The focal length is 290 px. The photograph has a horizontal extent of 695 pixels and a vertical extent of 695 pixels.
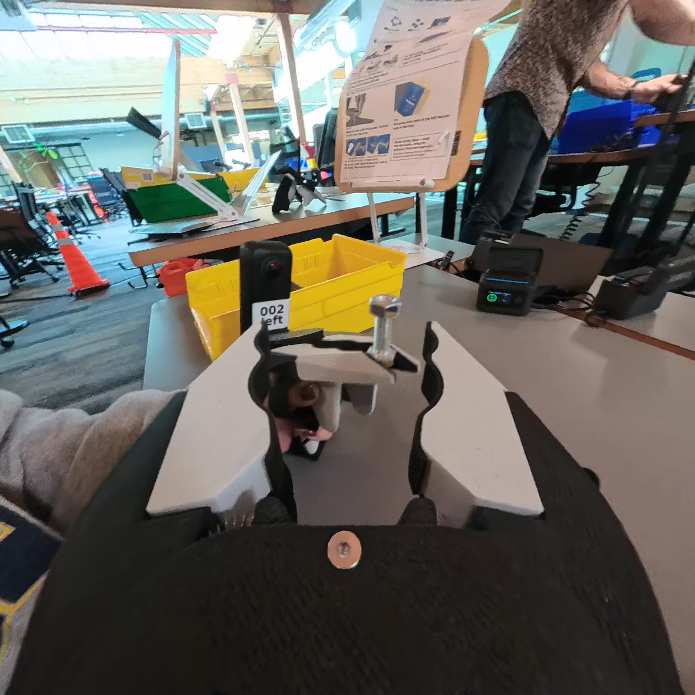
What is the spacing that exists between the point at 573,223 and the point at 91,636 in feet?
7.09

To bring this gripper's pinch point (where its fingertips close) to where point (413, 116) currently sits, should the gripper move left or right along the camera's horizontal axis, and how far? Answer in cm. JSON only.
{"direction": "right", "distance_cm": 13.3}

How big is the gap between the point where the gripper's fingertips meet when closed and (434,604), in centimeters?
12.2

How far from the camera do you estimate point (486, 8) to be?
57.4 cm

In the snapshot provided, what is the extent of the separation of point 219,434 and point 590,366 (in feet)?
1.36

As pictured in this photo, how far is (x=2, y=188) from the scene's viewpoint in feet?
15.49

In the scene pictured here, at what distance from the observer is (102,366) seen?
1.72 m

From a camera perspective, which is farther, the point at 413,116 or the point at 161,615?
the point at 413,116

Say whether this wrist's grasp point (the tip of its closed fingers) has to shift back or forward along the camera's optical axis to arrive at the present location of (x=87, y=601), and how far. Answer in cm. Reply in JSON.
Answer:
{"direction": "back", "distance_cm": 10.6}

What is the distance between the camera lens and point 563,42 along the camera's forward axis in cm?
110.8

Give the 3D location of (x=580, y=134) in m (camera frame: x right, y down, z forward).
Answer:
(1.125, -1.029, 1.409)

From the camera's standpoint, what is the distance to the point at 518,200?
1532 millimetres

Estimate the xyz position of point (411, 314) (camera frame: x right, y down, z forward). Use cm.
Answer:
(10.7, -5.6, 48.9)

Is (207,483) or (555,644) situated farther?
(207,483)

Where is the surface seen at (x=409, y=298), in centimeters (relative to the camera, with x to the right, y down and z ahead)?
(11.4, -9.0, 54.0)

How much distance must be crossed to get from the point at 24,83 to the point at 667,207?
7768 millimetres

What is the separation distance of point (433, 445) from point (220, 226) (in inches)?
32.14

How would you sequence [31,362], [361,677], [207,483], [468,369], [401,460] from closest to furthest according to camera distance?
[361,677]
[207,483]
[468,369]
[401,460]
[31,362]

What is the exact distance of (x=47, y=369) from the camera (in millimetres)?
1765

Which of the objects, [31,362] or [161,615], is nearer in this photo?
[161,615]

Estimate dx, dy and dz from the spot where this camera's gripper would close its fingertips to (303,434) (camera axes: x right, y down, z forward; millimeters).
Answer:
(-37, 88, 97)

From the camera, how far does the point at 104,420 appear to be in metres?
0.24

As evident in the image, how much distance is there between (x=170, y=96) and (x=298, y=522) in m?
0.82

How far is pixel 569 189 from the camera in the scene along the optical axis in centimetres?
203.2

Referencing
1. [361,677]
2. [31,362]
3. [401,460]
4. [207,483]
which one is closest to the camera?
[361,677]

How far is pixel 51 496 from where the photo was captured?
228 mm

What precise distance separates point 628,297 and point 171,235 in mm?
885
